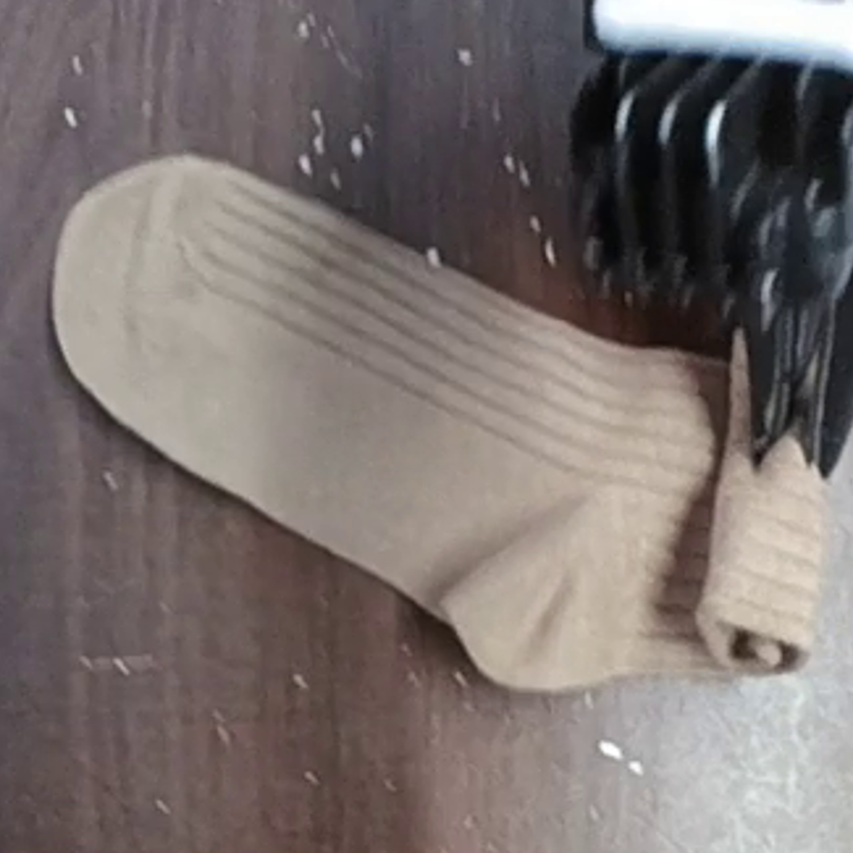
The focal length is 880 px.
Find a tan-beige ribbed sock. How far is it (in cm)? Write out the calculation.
Pixel: (541, 478)
Edge pixels: (382, 577), (495, 291)
Apparent size = sqrt((495 - 382)^2 + (577 - 291)^2) = 308 px
True size: about 7.6 cm
Depth = focal length * true size / apparent size = 880 * 7.6 / 308 = 21.7 cm
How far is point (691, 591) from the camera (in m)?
0.196
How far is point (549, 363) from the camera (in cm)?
21.0
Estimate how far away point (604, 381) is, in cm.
20.7
